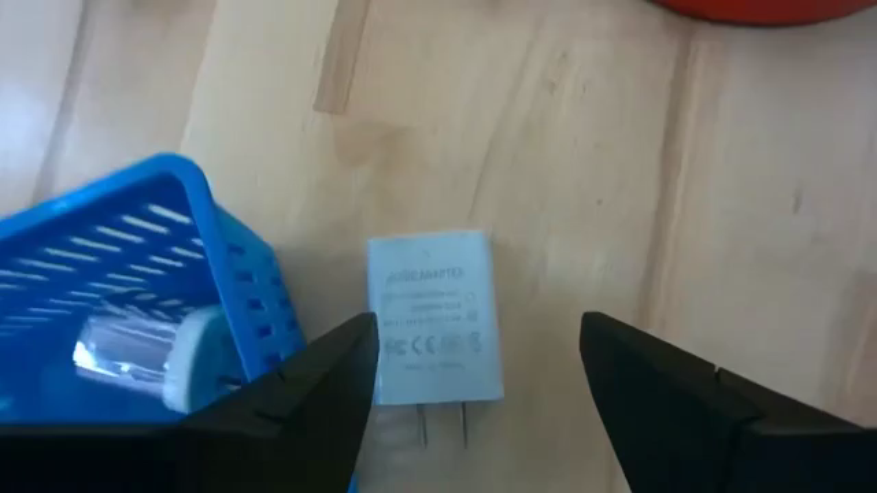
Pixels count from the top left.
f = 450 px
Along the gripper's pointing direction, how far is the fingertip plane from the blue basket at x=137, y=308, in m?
0.020 m

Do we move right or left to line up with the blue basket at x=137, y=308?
Left

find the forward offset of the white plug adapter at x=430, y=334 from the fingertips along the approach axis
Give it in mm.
16 mm

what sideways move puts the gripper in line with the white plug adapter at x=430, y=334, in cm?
Left: 1.3 cm

